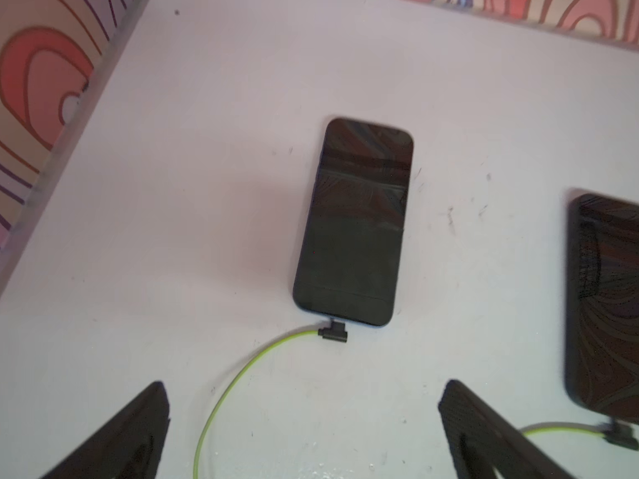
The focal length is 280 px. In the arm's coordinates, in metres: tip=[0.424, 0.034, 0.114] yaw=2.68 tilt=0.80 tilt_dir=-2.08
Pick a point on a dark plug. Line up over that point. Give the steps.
Dark plug: at (334, 334)
Where the gripper would land: (295, 370)
Gap right in the image ≈ 0.026 m
Gap up in the image ≈ 0.022 m
Image right, in the arm's axes = (cos(yaw), sin(yaw)) = (cos(2.68), sin(2.68)) = (-0.895, 0.445)
Image up, in the arm's axes = (-sin(yaw), cos(yaw)) = (-0.445, -0.895)
Move = gap right × image right + gap up × image up = 0.026 × (-0.895, 0.445) + 0.022 × (-0.445, -0.895) = (-0.033, -0.008) m
Target = tip + move = (0.424, 0.034) + (-0.033, -0.008) = (0.391, 0.026) m
Distance to move = √((-0.033)² + (-0.008)²) = 0.034 m
Already lined up (within 0.02 m)? 0.034 ≥ 0.02, so no
